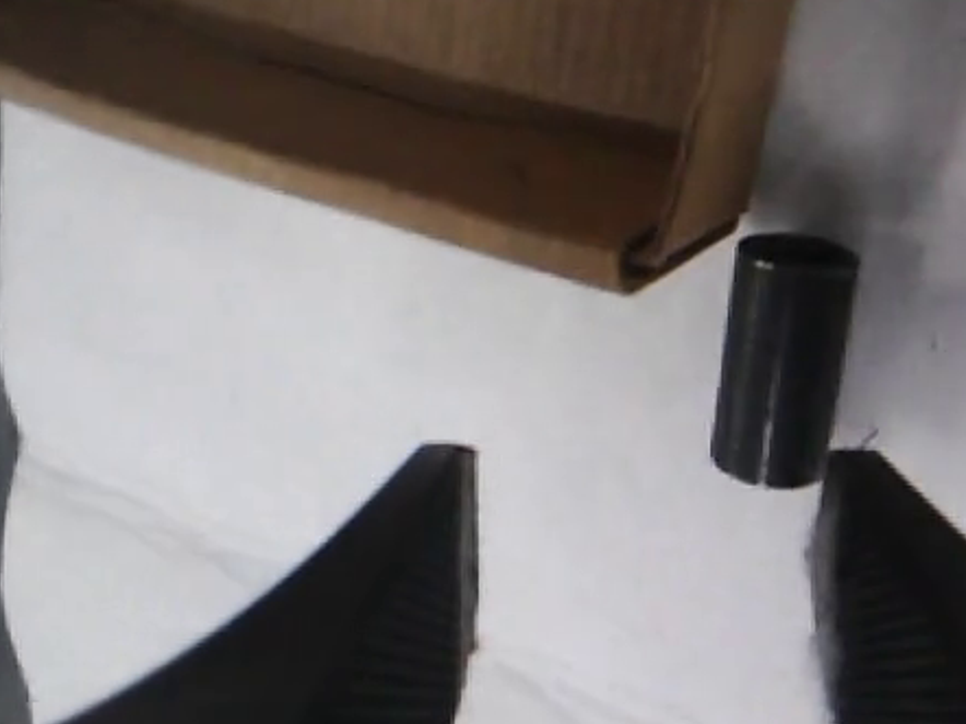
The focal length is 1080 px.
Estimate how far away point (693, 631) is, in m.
0.19
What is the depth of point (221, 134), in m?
0.16
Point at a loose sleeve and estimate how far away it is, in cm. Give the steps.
Position in the image: (781, 359)
Opposite edges: (765, 487), (800, 234)
Size in pixels = √((800 - 765)² + (487 - 234)²) = 255 px
Real size ≈ 3.9 cm
Depth = focal length × real size / size in pixels = 1080 × 3.9 / 255 = 16.5 cm
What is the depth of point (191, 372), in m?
0.24
